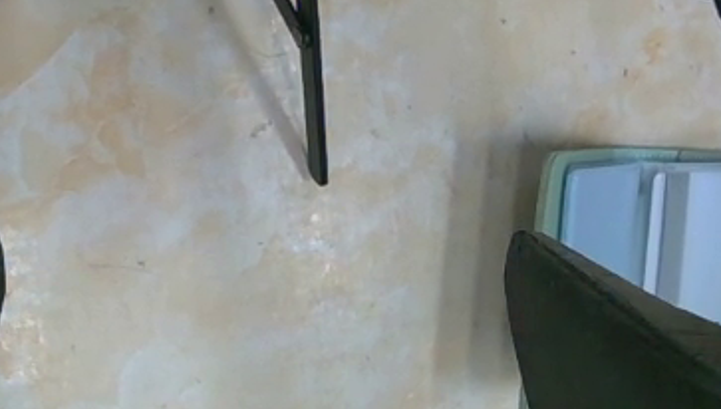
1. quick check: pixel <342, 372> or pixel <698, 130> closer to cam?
Pixel <342, 372> is nearer the lens.
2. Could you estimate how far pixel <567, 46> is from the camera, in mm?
Somewhere near 352 mm.
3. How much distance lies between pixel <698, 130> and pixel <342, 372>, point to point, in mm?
190 mm or so.
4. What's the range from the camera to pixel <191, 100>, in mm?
Close to 286 mm.
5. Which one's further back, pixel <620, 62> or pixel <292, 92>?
Pixel <620, 62> is more distant.
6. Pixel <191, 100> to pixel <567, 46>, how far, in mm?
approx 156 mm
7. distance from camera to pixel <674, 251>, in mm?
The camera is 383 mm from pixel <674, 251>.
